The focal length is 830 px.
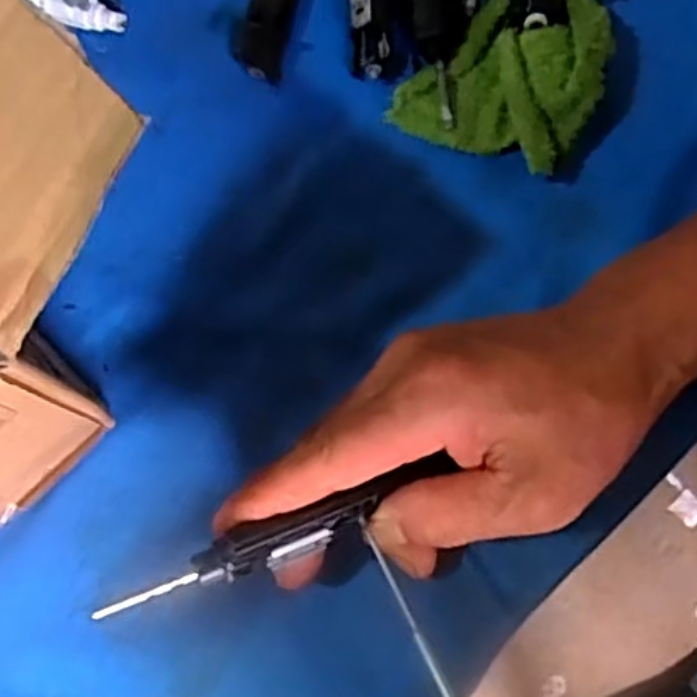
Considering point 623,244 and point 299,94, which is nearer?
point 623,244

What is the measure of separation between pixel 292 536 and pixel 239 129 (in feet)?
0.62

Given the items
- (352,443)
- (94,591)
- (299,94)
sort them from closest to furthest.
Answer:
(352,443) → (94,591) → (299,94)

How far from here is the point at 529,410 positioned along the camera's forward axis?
259 mm

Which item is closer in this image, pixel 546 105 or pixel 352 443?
pixel 352 443

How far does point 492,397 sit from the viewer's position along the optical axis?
258 mm

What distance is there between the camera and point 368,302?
346mm

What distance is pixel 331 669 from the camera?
316 mm

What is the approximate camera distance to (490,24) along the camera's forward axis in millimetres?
365

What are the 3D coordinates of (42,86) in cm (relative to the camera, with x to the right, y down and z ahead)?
(-8.5, -7.3, 24.5)

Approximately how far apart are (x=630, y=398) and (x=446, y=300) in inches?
3.86

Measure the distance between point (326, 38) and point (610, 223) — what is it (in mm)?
153

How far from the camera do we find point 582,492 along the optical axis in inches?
10.35

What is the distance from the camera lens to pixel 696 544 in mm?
902

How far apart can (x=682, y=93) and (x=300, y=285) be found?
0.19 m

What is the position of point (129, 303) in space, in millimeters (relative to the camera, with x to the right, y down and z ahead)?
(-90, -18, 355)

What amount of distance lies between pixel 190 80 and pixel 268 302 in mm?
116

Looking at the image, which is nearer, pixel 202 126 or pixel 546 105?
pixel 546 105

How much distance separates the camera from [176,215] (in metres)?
0.36

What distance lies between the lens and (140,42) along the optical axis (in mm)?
398

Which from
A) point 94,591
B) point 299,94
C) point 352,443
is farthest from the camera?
point 299,94

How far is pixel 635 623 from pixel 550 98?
2.329ft

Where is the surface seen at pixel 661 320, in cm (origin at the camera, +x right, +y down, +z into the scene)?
(10.7, -0.9, 27.8)
